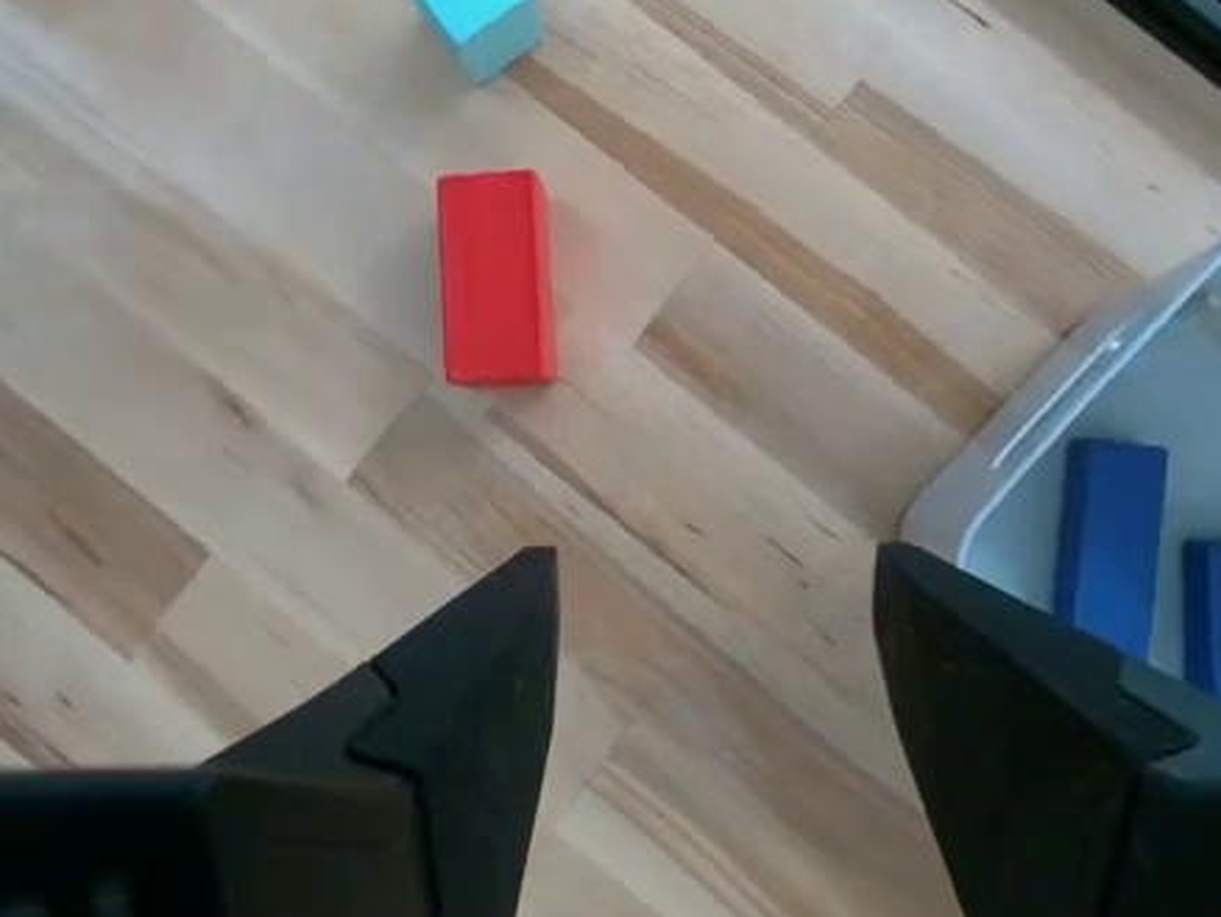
Prompt: I need the length of the red block at (492,202).
A. 233 millimetres
B. 95 millimetres
C. 149 millimetres
D. 61 millimetres
Response: D.

Prompt: How wide is the red block at (492,202) from the gripper's point of view?
A. 110 millimetres
B. 59 millimetres
C. 17 millimetres
D. 31 millimetres
Response: D.

